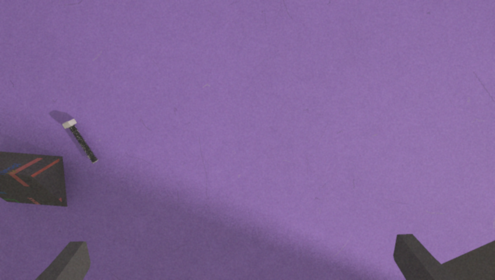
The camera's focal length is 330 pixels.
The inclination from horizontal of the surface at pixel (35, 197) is 40 degrees.
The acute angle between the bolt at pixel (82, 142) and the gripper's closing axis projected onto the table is 64 degrees.
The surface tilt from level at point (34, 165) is 90 degrees.
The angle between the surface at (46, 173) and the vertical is 0 degrees.
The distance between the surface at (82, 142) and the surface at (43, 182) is 33mm.
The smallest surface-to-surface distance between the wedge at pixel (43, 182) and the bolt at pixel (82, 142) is 17mm.
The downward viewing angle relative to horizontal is 73 degrees.
